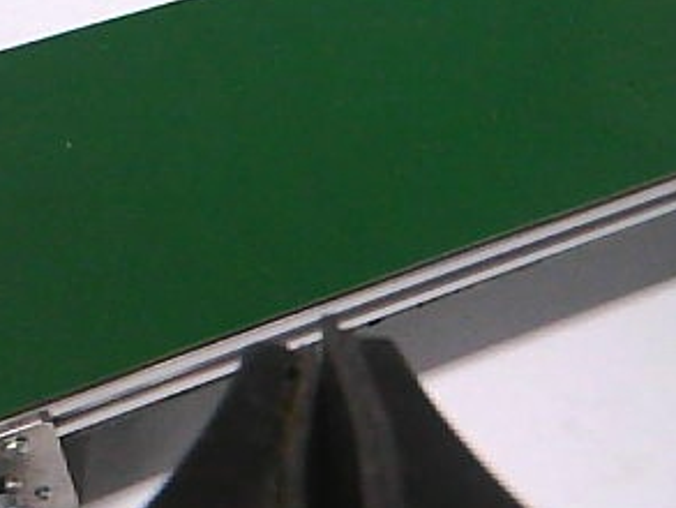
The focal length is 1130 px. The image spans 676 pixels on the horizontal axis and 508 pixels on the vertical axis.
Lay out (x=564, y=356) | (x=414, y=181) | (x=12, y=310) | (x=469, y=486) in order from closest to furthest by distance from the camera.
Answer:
1. (x=469, y=486)
2. (x=12, y=310)
3. (x=414, y=181)
4. (x=564, y=356)

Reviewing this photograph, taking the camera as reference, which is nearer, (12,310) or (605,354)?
(12,310)

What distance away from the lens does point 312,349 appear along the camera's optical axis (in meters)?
0.359

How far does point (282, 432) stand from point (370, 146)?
0.297 meters

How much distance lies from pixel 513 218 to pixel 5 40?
26.9 cm

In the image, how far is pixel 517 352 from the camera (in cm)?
42.5

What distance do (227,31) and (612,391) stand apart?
0.194 meters

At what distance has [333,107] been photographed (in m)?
0.401

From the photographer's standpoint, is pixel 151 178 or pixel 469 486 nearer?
pixel 469 486

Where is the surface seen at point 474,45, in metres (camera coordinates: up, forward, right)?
(0.078, 0.419, 0.051)

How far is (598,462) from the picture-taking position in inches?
15.75

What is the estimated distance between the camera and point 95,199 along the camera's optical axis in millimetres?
378

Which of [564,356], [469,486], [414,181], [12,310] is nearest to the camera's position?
[469,486]

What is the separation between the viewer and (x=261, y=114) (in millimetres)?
400

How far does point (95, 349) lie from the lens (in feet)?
1.132

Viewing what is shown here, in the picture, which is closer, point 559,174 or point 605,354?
point 559,174

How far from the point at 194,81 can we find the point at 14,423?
0.462 feet

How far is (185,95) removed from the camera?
405mm

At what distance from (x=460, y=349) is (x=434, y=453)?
12.81 inches

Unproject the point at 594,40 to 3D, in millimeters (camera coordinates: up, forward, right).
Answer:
(80, 421, 96)

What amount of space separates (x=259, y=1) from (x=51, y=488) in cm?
19.4

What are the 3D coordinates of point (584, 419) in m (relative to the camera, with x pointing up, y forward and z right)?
(-0.058, 0.410, 0.087)

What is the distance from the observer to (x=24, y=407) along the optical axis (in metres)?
0.335
